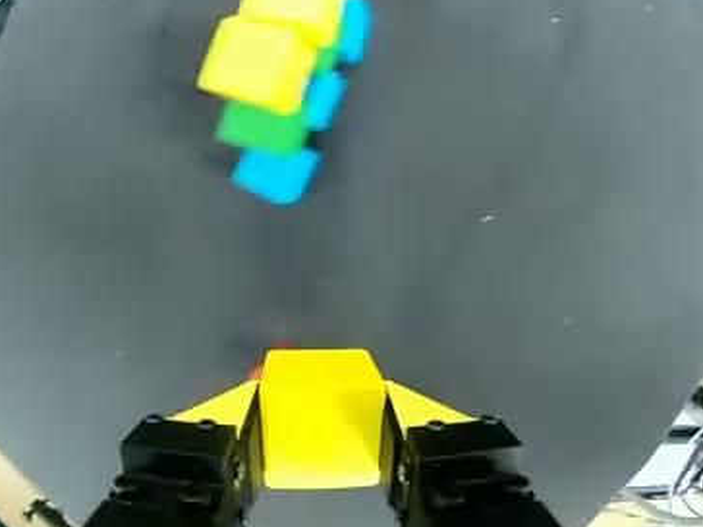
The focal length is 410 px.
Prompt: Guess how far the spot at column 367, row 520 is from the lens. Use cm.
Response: Maybe 27.2 centimeters.

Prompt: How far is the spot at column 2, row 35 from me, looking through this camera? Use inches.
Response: Somewhere near 9.3 inches.

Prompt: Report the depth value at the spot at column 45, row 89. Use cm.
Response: 24.1 centimeters or so.

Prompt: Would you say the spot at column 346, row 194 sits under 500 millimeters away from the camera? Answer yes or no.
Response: Yes.

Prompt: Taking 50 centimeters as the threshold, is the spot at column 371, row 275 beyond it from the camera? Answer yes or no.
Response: No.

